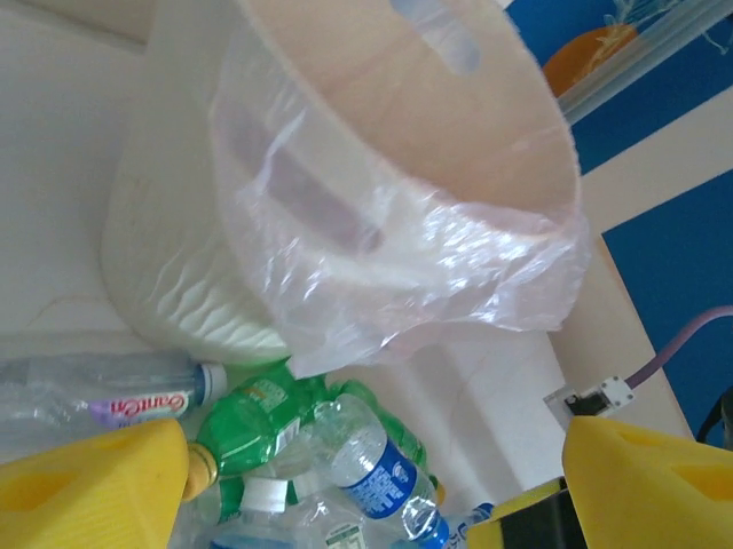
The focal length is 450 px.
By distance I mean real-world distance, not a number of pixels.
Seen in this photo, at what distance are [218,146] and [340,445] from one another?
244 mm

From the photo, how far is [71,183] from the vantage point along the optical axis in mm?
389

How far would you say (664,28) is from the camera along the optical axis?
0.686m

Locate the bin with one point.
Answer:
(172, 275)

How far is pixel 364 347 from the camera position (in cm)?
22.1

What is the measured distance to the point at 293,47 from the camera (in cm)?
37.2

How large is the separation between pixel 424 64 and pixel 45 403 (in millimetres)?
369

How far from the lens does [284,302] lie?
0.204 meters

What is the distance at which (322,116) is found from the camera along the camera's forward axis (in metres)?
0.154

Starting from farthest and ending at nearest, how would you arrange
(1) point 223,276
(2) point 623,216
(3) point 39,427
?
(2) point 623,216 → (3) point 39,427 → (1) point 223,276

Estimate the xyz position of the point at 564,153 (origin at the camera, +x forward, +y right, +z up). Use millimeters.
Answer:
(303, 133, 81)

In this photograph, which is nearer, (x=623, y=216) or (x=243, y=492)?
(x=243, y=492)

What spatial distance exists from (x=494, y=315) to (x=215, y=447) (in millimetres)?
202

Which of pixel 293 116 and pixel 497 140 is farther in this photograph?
pixel 497 140

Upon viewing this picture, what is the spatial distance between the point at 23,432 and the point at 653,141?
865 millimetres

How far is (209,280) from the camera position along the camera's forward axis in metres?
0.266

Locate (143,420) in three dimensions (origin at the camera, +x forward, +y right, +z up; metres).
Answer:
(0.308, -0.154, -0.101)

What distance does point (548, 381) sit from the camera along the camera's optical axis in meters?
0.709
